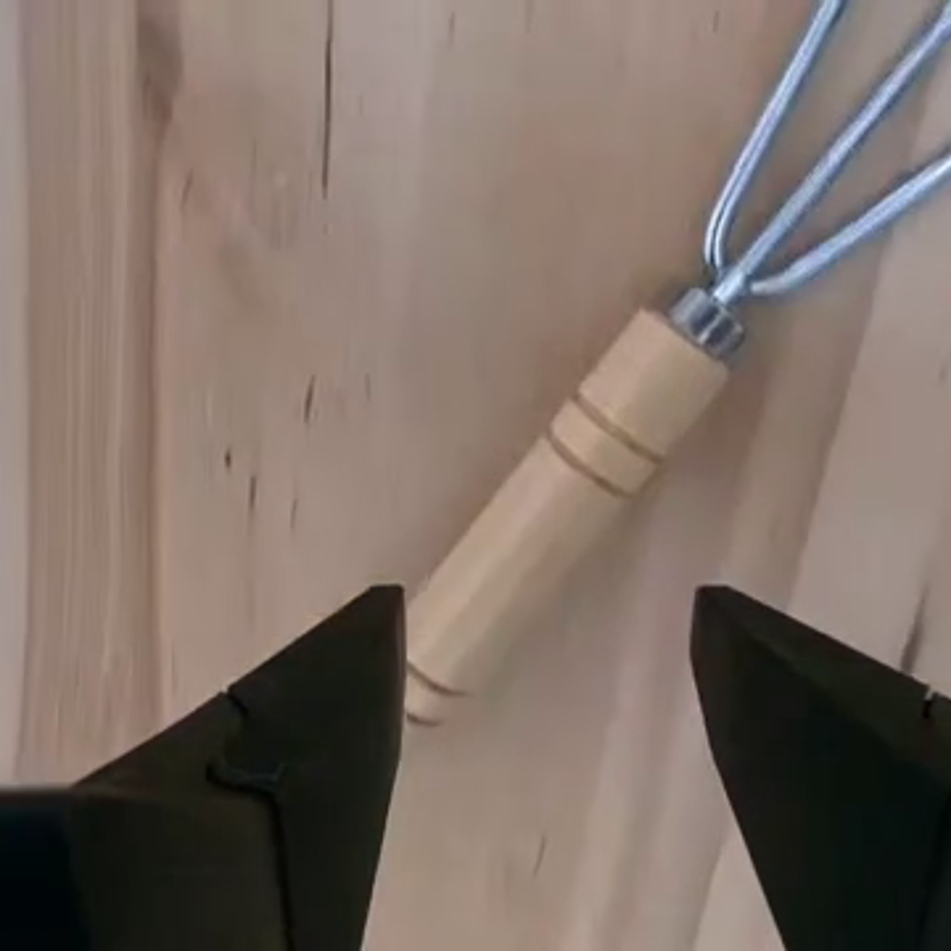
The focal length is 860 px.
Give the pixel coordinates of a rake.
603,463

